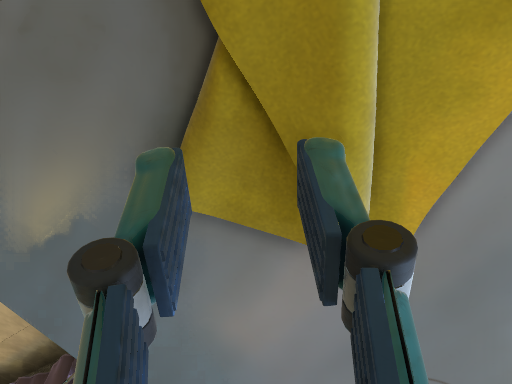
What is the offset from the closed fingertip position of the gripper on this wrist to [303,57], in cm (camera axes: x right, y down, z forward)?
(2.1, -5.4, 4.3)

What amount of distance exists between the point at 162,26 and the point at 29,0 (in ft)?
0.190

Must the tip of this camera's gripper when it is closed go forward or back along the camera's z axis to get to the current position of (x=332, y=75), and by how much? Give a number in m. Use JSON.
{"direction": "forward", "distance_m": 0.042}

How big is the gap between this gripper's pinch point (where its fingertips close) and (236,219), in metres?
0.104

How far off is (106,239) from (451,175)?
0.535ft

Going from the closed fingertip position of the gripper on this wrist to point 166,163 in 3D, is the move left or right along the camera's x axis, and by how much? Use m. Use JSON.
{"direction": "left", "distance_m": 0.021}

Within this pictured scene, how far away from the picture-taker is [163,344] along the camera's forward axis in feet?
1.061

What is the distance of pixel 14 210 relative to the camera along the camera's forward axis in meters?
0.272

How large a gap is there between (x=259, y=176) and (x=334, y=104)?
0.057 metres

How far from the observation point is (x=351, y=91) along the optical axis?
0.590 feet

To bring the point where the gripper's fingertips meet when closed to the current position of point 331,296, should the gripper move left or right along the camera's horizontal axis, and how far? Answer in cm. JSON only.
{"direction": "right", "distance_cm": 2.2}

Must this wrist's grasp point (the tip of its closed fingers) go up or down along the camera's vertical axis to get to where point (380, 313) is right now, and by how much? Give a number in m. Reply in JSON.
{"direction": "down", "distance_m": 0.018}

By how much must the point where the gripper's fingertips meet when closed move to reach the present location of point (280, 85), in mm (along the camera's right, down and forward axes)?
(13, -45, 51)

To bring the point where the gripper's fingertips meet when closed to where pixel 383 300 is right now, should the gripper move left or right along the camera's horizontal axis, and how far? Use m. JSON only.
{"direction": "right", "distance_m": 0.028}

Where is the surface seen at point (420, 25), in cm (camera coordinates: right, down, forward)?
(6.3, -6.4, 18.3)

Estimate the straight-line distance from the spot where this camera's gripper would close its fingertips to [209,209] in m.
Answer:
0.104

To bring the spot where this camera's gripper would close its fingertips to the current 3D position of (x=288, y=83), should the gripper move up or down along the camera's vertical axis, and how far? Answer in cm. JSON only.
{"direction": "up", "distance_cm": 4.6}

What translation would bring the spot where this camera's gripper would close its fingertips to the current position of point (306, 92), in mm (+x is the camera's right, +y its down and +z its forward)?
(23, -42, 50)

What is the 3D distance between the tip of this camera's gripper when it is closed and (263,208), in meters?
0.098

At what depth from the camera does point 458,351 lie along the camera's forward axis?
0.944 ft
